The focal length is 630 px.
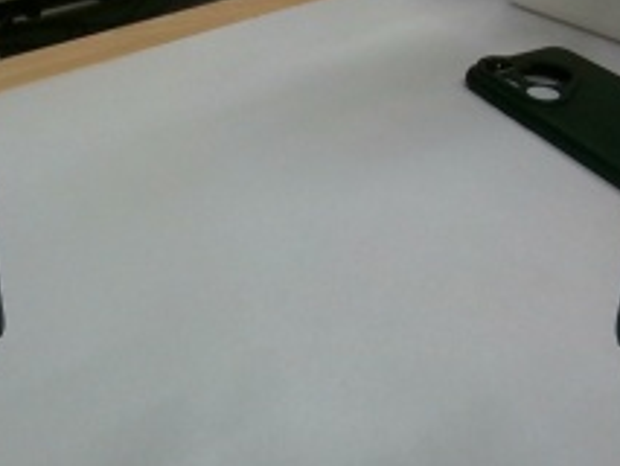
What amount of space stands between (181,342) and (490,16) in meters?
0.362

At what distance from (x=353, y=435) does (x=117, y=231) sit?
141 mm

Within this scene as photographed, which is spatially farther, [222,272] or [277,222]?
[277,222]

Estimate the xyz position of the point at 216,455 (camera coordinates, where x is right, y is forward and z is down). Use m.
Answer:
(-0.030, 0.203, 0.071)

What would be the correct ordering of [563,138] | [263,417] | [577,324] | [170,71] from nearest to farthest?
1. [263,417]
2. [577,324]
3. [563,138]
4. [170,71]

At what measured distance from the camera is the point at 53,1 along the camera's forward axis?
1987mm

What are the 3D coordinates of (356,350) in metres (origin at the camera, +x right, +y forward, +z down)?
(0.016, 0.236, 0.043)

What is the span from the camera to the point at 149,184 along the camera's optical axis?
310mm

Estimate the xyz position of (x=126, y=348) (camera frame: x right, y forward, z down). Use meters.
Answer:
(-0.069, 0.234, 0.043)

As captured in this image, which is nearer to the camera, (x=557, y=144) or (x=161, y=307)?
(x=161, y=307)

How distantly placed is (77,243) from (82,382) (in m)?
0.077

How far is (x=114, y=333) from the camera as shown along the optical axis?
0.238 meters

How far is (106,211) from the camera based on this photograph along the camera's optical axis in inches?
11.60

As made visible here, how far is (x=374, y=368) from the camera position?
0.231m

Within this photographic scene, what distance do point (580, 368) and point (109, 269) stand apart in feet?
0.607

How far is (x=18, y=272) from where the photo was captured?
0.262 m

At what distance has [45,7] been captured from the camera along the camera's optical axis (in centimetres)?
198.0

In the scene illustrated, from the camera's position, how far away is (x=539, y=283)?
265 millimetres

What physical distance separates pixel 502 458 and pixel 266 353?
0.084 meters

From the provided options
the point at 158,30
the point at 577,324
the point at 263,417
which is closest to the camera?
the point at 263,417

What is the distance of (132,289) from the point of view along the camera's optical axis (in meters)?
0.256

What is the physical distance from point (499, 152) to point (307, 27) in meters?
0.191

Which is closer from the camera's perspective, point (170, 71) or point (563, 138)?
point (563, 138)
